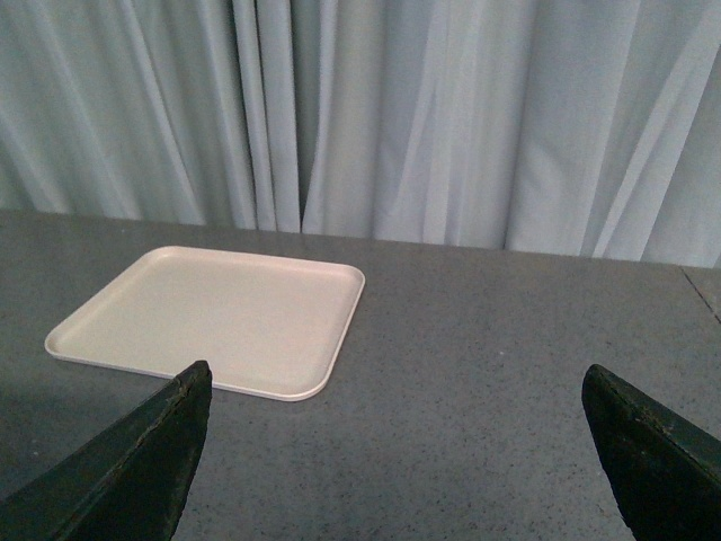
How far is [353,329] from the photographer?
489 mm

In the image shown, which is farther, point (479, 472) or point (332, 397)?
point (332, 397)

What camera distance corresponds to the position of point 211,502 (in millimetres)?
324

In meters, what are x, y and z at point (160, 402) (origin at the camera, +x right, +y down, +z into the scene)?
(-0.037, 0.023, 0.082)

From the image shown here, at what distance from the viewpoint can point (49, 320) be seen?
507 mm

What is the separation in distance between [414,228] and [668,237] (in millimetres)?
324

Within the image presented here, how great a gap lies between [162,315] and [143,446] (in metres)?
0.48

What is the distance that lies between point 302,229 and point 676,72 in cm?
48.9

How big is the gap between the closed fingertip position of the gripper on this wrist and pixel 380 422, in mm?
302

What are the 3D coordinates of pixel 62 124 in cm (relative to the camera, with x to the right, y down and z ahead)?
(-45.4, -23.0, 67.5)

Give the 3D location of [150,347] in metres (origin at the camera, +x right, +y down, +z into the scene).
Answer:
(-0.220, 0.075, 0.468)

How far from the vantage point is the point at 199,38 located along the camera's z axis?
1.826ft

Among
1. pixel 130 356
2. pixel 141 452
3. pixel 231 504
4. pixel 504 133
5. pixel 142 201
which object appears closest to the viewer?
pixel 141 452

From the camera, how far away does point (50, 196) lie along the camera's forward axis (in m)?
0.75

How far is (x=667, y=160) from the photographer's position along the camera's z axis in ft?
1.64

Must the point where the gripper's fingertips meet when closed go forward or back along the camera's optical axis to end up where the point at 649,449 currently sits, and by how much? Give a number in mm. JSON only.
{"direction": "back", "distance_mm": 22}

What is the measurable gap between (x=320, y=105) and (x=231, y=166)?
16.4 centimetres

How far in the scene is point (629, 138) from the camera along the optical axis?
0.49 metres

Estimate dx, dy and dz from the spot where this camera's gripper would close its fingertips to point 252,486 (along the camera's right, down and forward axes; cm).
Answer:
(-8.9, 13.6, 23.5)

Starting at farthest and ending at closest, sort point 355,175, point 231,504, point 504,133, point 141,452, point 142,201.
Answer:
point 142,201
point 355,175
point 504,133
point 231,504
point 141,452

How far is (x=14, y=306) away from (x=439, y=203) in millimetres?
541

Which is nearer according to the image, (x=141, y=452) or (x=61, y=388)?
(x=141, y=452)

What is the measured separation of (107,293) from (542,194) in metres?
0.55

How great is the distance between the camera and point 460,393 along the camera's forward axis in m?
0.41

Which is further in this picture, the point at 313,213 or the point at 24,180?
the point at 24,180

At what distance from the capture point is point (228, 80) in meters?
0.57

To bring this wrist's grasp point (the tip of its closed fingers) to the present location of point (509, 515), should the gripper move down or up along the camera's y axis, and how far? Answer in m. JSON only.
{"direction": "down", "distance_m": 0.146}
